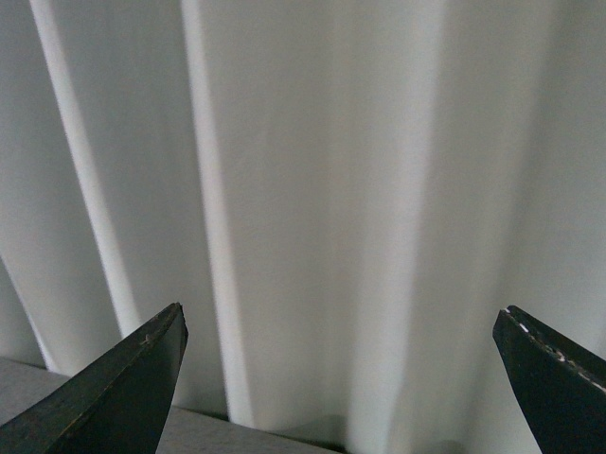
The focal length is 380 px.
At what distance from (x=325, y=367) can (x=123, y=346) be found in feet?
1.36

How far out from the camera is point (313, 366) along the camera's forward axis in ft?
1.59

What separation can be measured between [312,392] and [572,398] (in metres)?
0.47

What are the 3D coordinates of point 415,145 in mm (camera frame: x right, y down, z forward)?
(98, -76, 330)

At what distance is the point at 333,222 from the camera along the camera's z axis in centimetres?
38.3

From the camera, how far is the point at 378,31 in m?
0.30

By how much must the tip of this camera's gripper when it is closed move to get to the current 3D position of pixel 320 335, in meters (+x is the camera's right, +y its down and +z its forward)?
(0.013, 0.103, 0.356)

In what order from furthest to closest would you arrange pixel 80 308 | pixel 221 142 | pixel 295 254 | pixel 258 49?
pixel 80 308
pixel 295 254
pixel 221 142
pixel 258 49

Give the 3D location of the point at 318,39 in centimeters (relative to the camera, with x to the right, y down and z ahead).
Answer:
(1.3, -16.1, 31.2)

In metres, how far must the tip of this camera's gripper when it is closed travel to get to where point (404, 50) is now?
0.27

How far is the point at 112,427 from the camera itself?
0.229ft

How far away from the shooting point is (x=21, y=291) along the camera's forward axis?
1.715 feet

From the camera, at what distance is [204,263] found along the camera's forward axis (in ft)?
1.32

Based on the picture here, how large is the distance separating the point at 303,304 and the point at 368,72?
0.870 ft

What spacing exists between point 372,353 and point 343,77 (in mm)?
281

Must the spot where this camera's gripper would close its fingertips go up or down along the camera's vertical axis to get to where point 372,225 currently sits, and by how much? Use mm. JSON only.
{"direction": "up", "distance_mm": 28}

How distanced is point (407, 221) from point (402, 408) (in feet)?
0.83

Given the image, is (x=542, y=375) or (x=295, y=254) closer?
(x=542, y=375)

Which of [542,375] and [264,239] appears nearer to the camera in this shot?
[542,375]

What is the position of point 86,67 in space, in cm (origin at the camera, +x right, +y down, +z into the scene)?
(-20.5, -15.5, 35.3)

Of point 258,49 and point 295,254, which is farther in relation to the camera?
point 295,254

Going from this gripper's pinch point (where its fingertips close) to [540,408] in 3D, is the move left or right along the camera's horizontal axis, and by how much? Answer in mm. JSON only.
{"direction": "right", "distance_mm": 45}

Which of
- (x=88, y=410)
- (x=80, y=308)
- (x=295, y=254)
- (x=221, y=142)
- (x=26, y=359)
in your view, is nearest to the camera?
(x=88, y=410)

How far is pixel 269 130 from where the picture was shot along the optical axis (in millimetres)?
351

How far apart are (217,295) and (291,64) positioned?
9.67 inches

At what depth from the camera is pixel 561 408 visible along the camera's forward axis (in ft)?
0.25

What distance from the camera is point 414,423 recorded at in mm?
474
